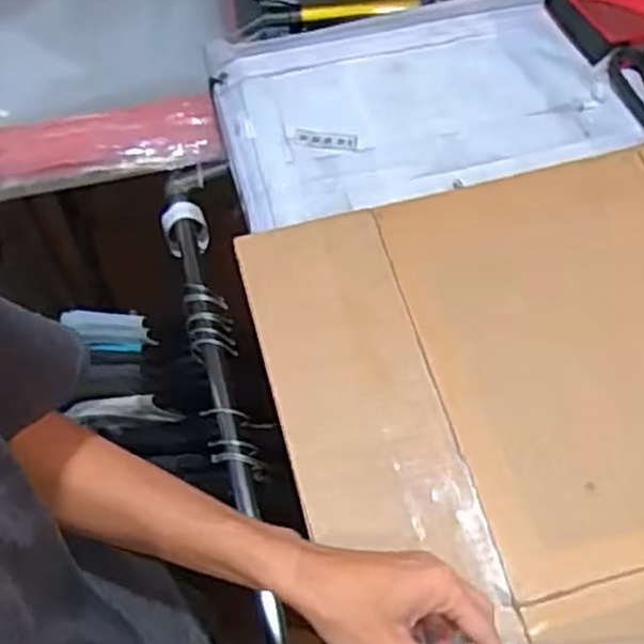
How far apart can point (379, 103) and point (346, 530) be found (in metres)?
0.43

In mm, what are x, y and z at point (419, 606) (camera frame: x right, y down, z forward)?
(60, 175, 496)

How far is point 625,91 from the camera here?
32.18 inches

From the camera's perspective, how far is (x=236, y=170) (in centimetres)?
80.0

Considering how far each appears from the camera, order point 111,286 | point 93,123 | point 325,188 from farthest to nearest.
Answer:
point 111,286, point 93,123, point 325,188

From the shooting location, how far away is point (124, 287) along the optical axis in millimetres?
1208

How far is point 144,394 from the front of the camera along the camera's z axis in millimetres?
961

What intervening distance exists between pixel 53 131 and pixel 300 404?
0.46m

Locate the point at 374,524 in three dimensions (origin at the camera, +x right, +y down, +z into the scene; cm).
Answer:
(3.9, 15.2, 60.6)

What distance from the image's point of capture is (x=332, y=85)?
32.39 inches

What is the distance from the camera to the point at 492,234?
73.2 centimetres

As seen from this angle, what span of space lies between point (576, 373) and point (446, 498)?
6.07 inches

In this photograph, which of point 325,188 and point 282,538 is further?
point 325,188

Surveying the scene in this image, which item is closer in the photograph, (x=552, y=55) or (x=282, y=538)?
(x=282, y=538)

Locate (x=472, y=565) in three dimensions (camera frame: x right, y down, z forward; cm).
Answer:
(10.9, 17.6, 58.3)

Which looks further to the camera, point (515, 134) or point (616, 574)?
point (515, 134)

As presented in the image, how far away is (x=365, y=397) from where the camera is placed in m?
0.65

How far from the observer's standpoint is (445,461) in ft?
2.04

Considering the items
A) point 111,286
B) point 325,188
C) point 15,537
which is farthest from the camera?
point 111,286

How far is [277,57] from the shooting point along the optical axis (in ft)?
2.79

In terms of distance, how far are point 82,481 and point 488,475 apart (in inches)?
11.73

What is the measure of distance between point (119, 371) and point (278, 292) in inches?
14.01

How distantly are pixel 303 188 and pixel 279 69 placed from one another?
0.15 m
